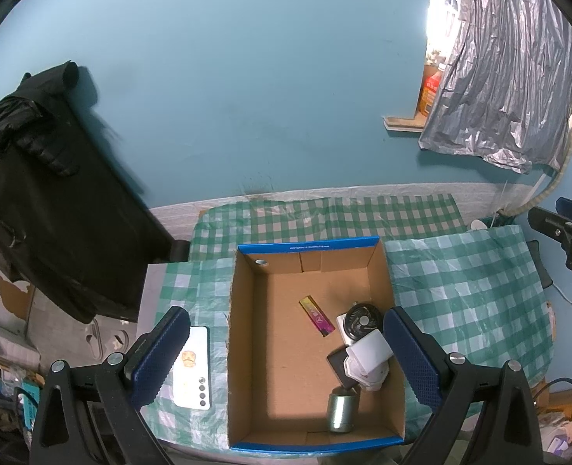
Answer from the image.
Q1. Would you say point <426, 253> sits under 20 centimetres away from the camera? Answer yes or no.
A1. No.

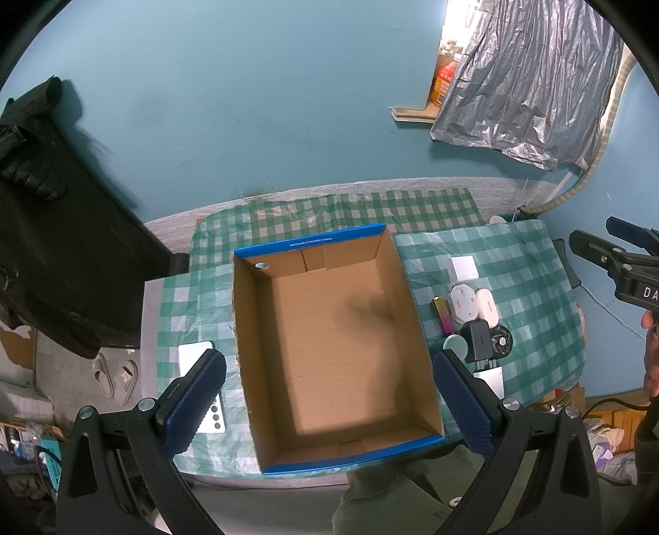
Q2. Would you say point <515, 202> sits under 240 centimetres away from the camera? Answer yes or no.
A2. Yes.

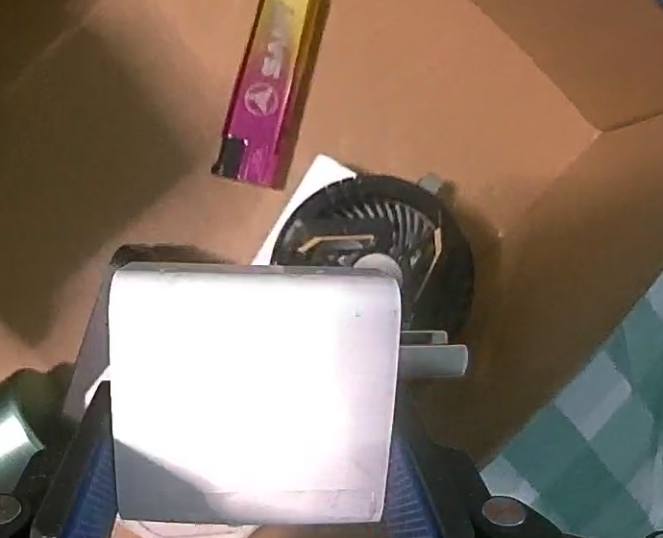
Q3. Would you say point <43, 521> sits under 11 centimetres away from the camera? Answer yes or no.
A3. Yes.

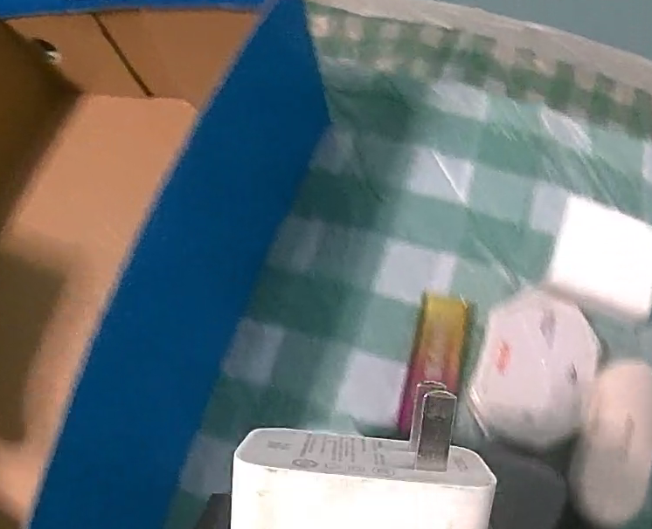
Q4. Would you say point <438, 283> sits under 20 centimetres away from the camera? Answer yes or no.
A4. No.

